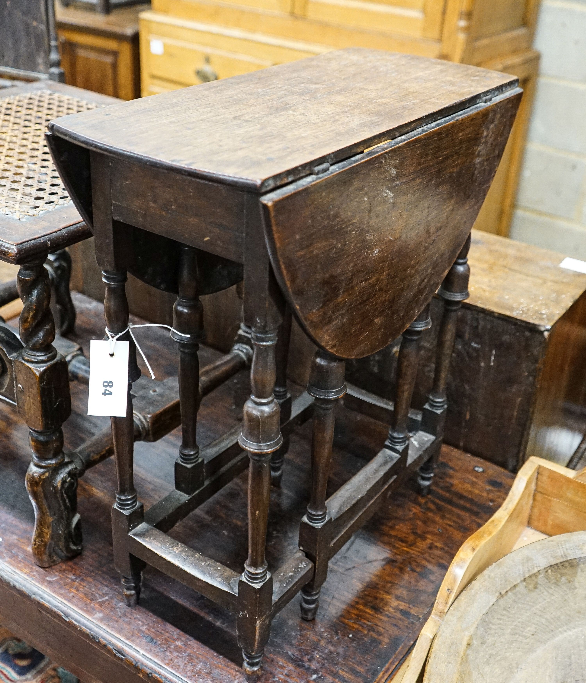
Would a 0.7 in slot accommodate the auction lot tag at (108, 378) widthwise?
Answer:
nope
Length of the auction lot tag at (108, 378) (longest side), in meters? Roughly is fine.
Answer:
Maybe 0.08 m.
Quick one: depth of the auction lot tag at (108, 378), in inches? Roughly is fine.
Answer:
I'd say 47 in.
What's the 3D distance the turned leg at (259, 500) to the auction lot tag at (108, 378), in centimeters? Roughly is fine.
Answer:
I'd say 20 cm.
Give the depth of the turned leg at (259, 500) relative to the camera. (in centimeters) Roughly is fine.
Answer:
Maybe 113 cm.
